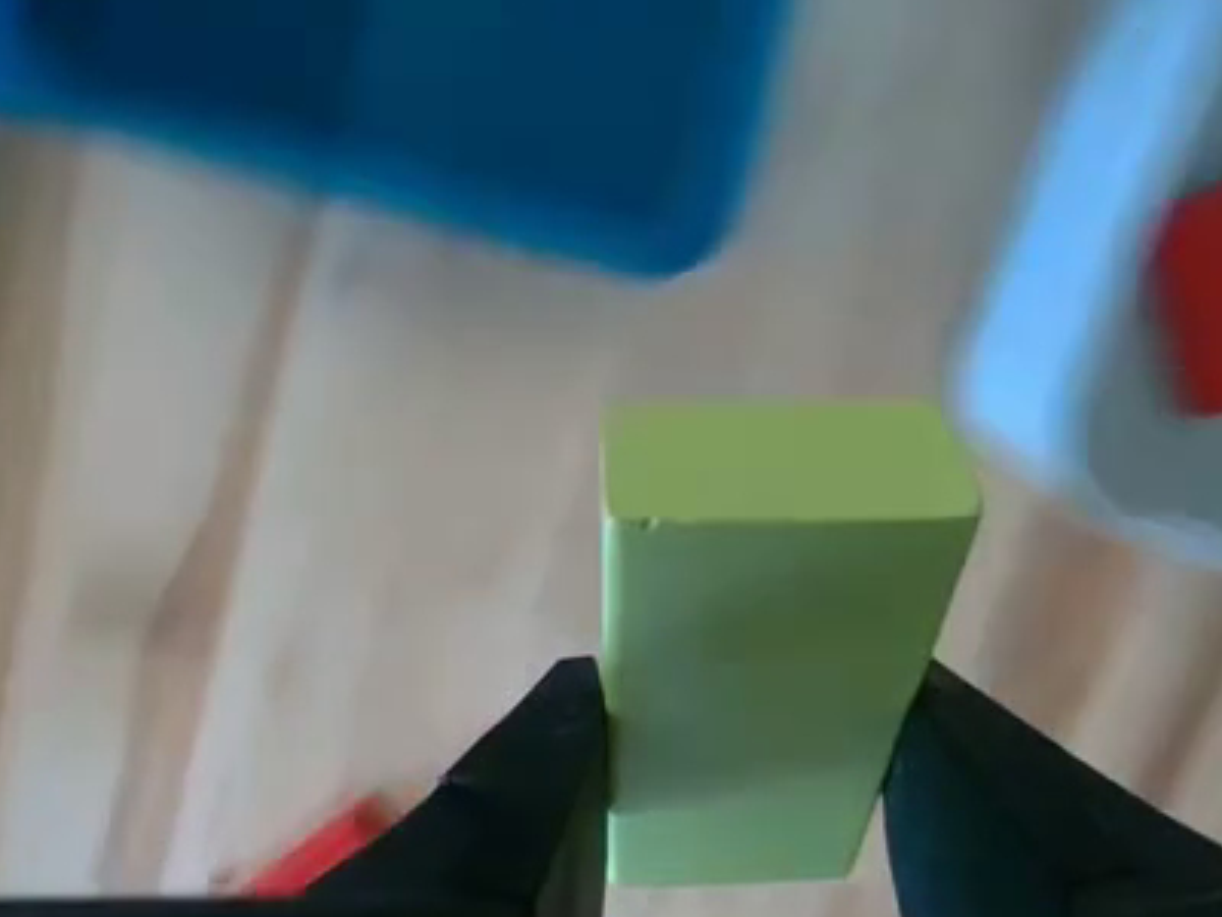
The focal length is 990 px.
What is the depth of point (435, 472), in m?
0.285
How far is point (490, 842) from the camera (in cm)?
6.7
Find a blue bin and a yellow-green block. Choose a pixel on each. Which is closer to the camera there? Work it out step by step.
Blue bin: pixel (514, 105), depth ≈ 26.1 cm
Yellow-green block: pixel (792, 508), depth ≈ 7.8 cm
Comparison: 7.8 < 26.1
Closer to the camera: yellow-green block
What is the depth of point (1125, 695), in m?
0.316
